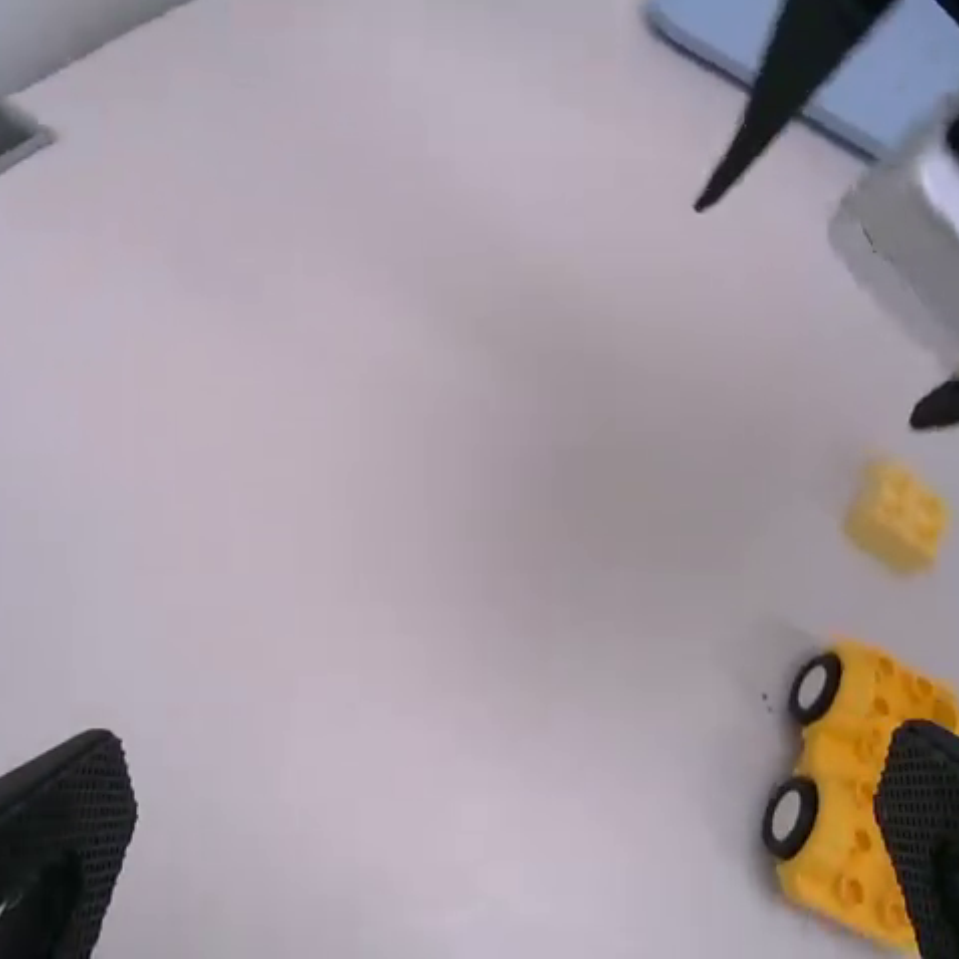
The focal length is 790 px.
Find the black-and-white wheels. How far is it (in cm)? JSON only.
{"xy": [791, 813], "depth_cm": 25.9}
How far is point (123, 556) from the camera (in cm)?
25.9
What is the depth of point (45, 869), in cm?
7.8
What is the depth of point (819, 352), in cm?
39.5
